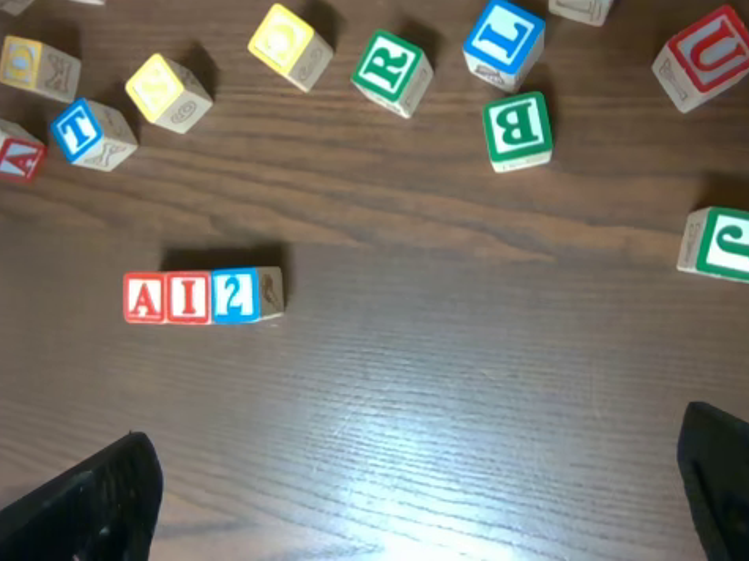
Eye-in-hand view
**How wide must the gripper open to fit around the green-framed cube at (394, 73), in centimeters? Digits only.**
3.7

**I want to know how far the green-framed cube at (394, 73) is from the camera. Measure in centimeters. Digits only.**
26.1

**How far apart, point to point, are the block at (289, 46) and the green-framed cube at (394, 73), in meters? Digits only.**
0.062

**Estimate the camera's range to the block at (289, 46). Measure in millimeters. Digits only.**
274

